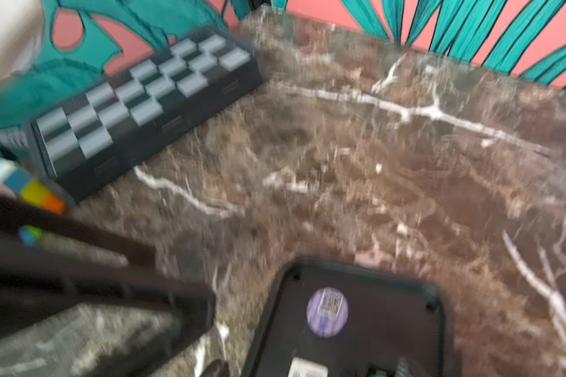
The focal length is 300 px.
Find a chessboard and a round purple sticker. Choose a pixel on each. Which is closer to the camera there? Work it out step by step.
Chessboard: at (95, 136), depth: about 30.1 cm
Round purple sticker: at (327, 305), depth: about 17.0 cm
Comparison: 17.0 < 30.1
Closer: round purple sticker
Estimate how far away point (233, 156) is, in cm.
30.7
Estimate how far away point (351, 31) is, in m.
0.409
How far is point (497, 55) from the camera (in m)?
0.342
